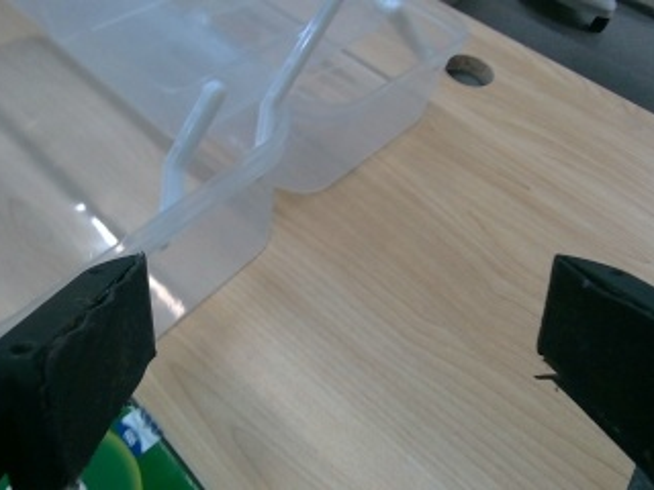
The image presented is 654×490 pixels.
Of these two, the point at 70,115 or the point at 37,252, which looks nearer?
the point at 37,252

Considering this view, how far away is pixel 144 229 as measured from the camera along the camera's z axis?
179 millimetres

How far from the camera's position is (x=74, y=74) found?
370mm

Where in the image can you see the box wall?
[211,219]

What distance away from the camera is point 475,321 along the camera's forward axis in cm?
29.0

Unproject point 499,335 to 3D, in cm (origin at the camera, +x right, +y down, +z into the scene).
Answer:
(10.9, 5.8, 28.6)

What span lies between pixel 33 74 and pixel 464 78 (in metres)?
0.39

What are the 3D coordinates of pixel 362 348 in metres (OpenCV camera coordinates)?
(0.021, 0.062, 0.270)

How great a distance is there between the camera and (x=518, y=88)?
42.5cm

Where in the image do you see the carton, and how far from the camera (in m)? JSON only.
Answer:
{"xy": [133, 460], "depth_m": 0.214}

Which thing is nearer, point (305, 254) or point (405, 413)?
point (405, 413)

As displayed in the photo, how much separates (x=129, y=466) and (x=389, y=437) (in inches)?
5.31

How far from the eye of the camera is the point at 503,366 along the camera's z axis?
276mm

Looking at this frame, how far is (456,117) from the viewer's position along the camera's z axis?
0.39m

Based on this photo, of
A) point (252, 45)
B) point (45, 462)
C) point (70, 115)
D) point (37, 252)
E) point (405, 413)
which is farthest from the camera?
point (252, 45)

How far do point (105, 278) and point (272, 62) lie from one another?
1.228 ft

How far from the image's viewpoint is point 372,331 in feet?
0.91

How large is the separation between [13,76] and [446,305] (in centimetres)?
39.4

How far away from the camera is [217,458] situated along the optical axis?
0.23 meters
